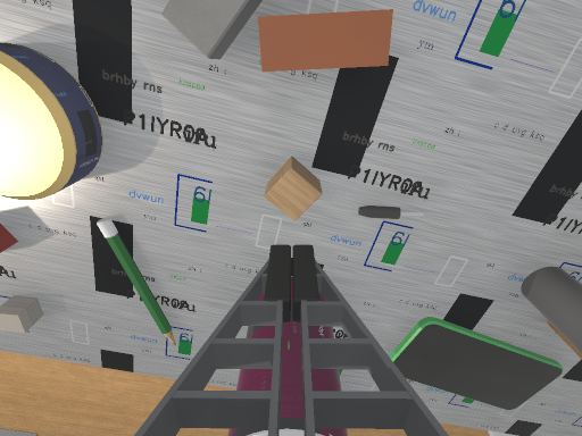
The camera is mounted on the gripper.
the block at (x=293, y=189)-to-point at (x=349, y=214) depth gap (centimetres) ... 3.6
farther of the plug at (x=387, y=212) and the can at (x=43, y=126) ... plug
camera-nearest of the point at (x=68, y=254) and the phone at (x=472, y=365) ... point at (x=68, y=254)
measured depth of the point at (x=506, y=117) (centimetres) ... 18.5
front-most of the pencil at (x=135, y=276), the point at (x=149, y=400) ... pencil at (x=135, y=276)
